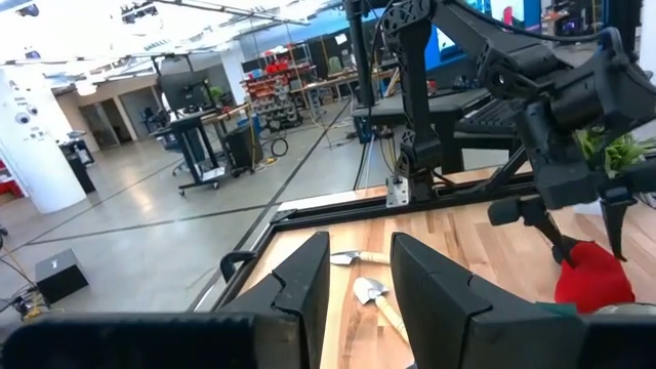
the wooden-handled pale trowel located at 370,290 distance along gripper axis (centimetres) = 35
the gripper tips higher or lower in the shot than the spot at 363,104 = lower
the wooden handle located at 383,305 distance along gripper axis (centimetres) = 31
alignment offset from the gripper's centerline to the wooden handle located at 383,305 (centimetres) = right: 7, down: 28
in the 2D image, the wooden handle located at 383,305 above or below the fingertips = below
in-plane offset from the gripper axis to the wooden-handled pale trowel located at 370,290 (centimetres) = right: 5, down: 28
